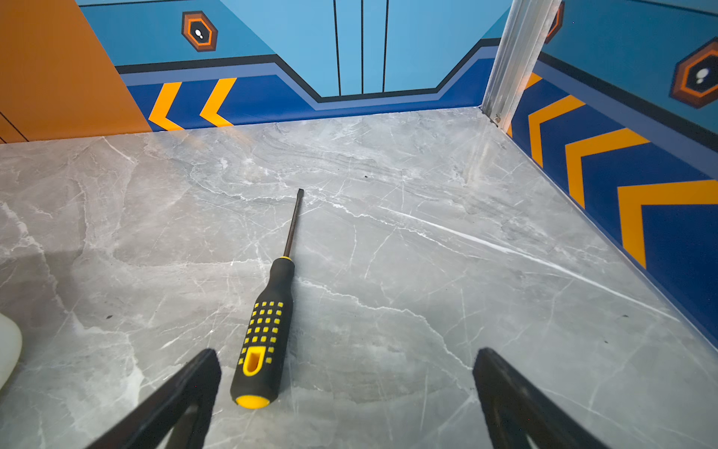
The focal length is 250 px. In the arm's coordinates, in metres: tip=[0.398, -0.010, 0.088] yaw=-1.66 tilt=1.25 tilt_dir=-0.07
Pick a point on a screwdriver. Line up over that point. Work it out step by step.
Screwdriver: pixel (258, 373)
Going straight down, the gripper lands at: (355, 408)
Error right in the picture ≈ -0.052 m
Error up in the picture ≈ 0.010 m
Picture right, in the arm's axes = (cos(yaw), sin(yaw)) = (cos(-1.66), sin(-1.66)) = (-0.089, -0.996)
Picture up, in the arm's axes = (-sin(yaw), cos(yaw)) = (0.996, -0.089)
Move = error right × picture right + error up × picture up = -0.052 × (-0.089, -0.996) + 0.010 × (0.996, -0.089) = (0.015, 0.051) m
Target = tip + move = (0.398, -0.010) + (0.015, 0.051) = (0.413, 0.041) m
Distance to move = √(0.015² + 0.051²) = 0.053 m
Lined up to begin with (within 0.02 m)? 0.053 ≥ 0.02, so no
